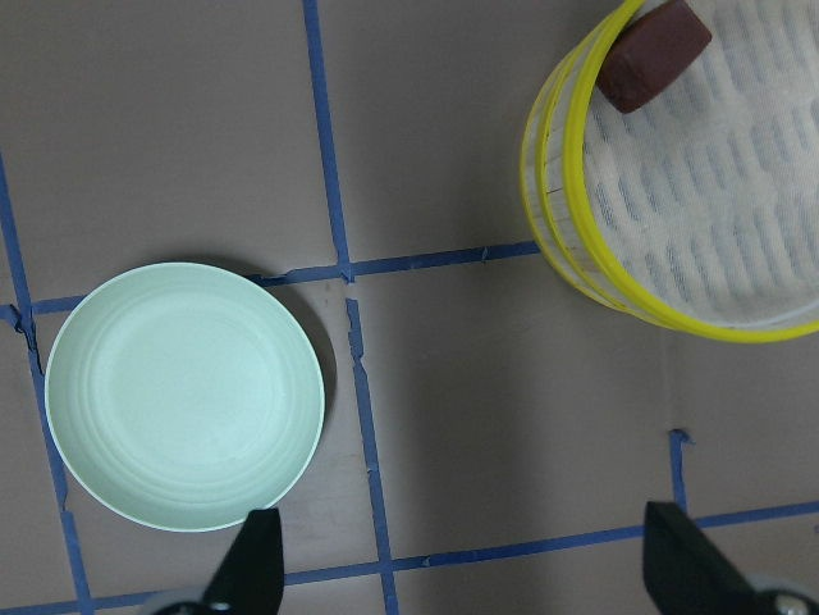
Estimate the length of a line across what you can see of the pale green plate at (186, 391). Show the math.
Real span: about 20.2 cm
Edges: (62, 457), (305, 335)
Span in the image = sqrt((305 - 62)^2 + (457 - 335)^2) = 272 px
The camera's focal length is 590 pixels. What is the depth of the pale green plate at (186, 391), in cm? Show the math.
Distance from the camera = focal length * real span / span in the image = 590 * 20.2 / 272 = 43.8 cm
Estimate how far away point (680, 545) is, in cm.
12.8
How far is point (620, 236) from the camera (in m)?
0.365
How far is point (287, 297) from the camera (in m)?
0.450
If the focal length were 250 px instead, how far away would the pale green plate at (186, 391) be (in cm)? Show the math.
Distance from the camera = focal length * real span / span in the image = 250 * 20.2 / 272 = 18.6 cm
